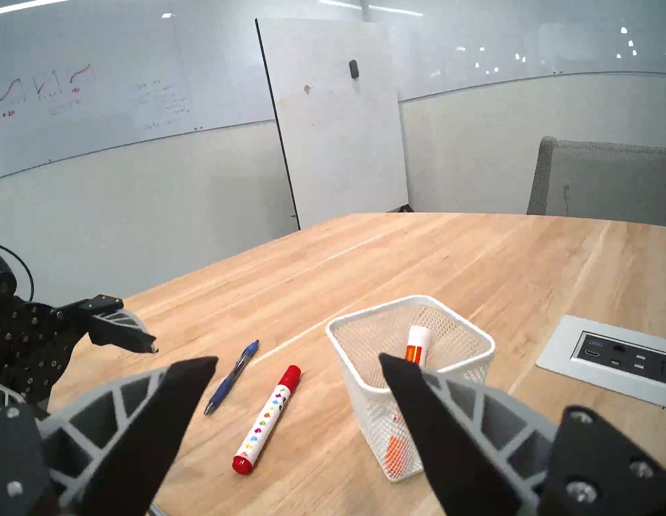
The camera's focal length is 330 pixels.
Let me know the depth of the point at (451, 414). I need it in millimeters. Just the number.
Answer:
83
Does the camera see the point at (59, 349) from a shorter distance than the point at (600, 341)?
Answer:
yes
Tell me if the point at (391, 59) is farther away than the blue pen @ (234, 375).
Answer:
yes
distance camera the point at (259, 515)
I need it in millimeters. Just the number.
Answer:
222
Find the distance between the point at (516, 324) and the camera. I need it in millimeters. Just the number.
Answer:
410
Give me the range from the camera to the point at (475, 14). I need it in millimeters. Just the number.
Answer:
2147
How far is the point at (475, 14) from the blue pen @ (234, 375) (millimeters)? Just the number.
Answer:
2797
